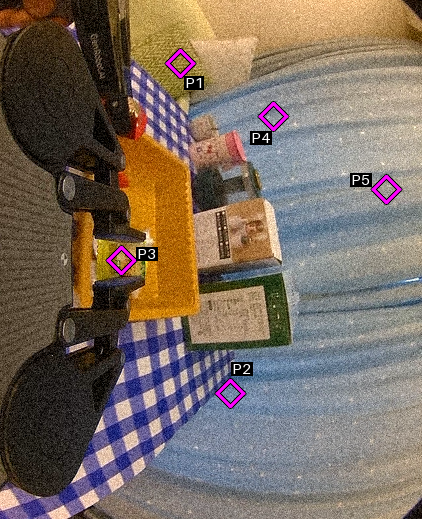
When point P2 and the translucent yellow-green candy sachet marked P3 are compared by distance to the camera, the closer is the translucent yellow-green candy sachet marked P3.
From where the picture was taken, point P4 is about 1.00 metres away.
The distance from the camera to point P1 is 0.93 metres.
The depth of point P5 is 0.62 metres.
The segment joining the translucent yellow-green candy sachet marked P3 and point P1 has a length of 1.27 metres.
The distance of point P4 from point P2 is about 1.20 metres.
